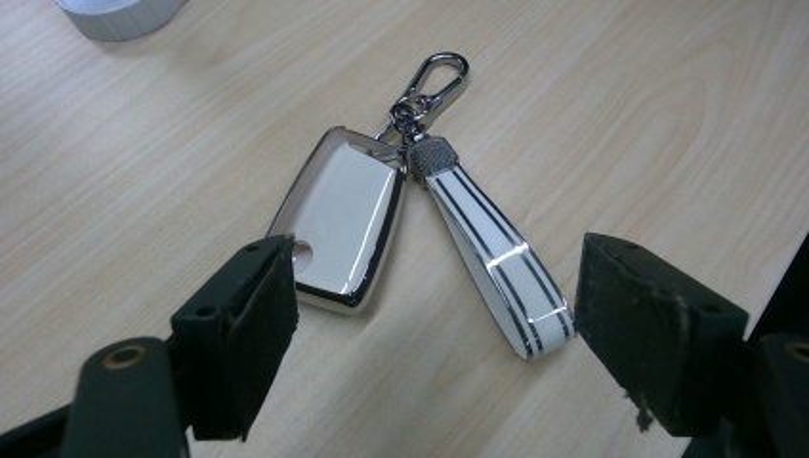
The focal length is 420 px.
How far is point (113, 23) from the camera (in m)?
0.205
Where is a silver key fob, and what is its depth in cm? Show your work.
Location: (338, 212)
Edge pixels: (305, 302), (367, 138)
Apparent size = √((367 - 305)² + (302 - 138)²) = 175 px
Physical size ≈ 6.8 cm
Depth = focal length · physical size / apparent size = 420 · 6.8 / 175 = 16.3 cm
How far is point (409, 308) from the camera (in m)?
0.145
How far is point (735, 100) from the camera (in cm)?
17.8
